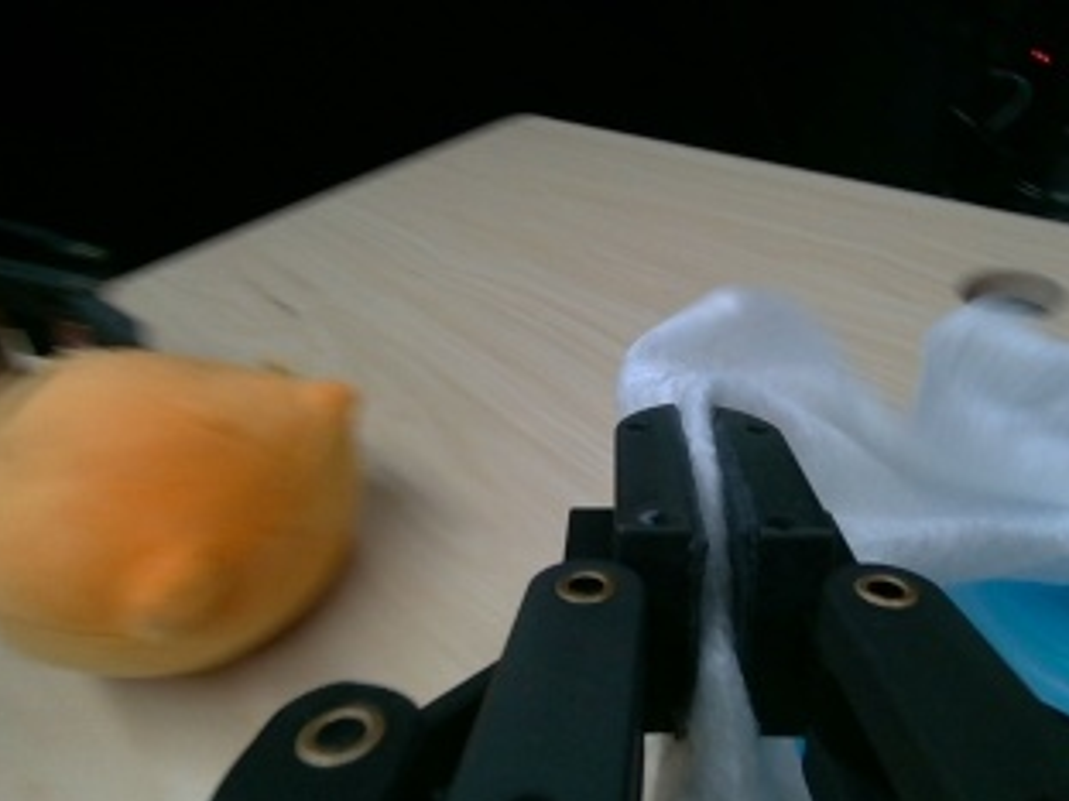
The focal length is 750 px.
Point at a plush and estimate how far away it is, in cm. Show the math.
Location: (149, 504)
Edge pixels: (123, 674), (173, 356)
Size in the image = sqrt((173 - 123)**2 + (674 - 356)**2) = 322 px
Real size ~ 10.5 cm
Depth = focal length * real size / size in the image = 750 * 10.5 / 322 = 24.5 cm
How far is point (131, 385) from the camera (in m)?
0.239
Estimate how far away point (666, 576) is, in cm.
7.5
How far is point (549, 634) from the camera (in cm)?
6.2
